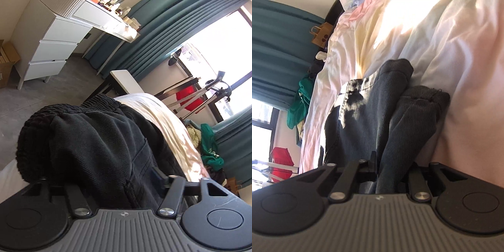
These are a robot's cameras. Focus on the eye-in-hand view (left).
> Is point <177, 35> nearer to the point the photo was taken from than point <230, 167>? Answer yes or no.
yes
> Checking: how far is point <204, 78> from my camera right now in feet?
5.6 ft
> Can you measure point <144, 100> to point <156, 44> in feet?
4.3 ft
